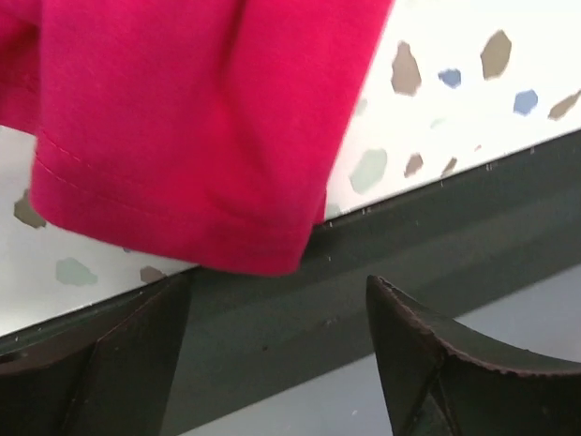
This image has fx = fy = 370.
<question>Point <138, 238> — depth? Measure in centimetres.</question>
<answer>11.5 centimetres</answer>
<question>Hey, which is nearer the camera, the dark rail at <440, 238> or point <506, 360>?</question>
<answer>point <506, 360></answer>
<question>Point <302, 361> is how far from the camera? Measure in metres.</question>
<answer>0.211 metres</answer>
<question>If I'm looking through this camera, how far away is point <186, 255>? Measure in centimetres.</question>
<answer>12.3 centimetres</answer>
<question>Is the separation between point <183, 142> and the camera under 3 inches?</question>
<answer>nope</answer>
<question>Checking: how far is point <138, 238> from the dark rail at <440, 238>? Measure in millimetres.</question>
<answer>147 millimetres</answer>
